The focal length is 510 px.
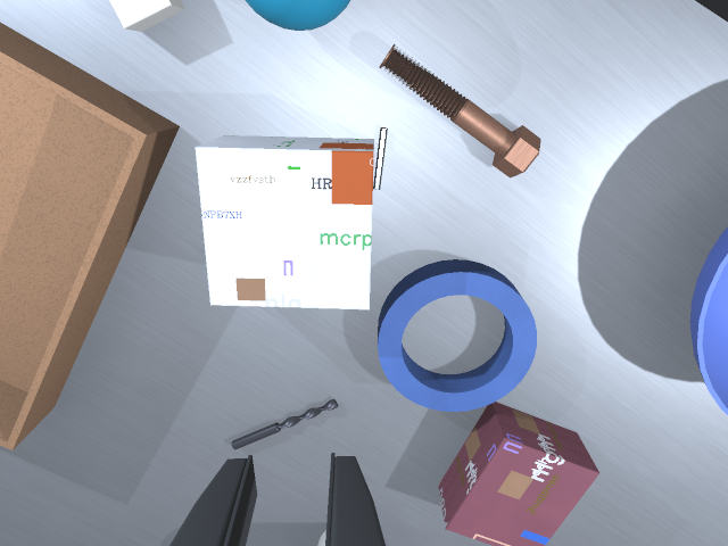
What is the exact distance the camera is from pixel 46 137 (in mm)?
324

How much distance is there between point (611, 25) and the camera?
0.297 m

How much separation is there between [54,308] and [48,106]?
0.142 metres

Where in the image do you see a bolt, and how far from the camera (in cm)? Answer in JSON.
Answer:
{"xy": [468, 116], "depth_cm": 29.8}

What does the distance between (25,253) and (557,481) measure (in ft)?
1.330

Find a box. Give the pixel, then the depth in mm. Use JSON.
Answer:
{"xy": [287, 221], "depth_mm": 284}

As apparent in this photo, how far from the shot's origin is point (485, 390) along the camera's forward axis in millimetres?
361

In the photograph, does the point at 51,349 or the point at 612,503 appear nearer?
the point at 51,349

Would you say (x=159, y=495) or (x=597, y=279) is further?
(x=159, y=495)

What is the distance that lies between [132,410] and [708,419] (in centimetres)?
44.8

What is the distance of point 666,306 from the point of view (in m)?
0.360

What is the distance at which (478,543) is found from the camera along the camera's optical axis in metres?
0.446

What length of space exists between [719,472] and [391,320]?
306 mm

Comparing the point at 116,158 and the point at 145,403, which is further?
the point at 145,403

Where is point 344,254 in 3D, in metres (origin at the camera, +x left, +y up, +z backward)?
(0.011, 0.011, -0.290)

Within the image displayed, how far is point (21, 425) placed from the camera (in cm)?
34.8

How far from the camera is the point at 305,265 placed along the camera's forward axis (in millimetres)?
293

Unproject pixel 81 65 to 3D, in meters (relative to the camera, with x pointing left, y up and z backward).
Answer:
(0.172, 0.127, -0.311)

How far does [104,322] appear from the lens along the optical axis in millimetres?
375
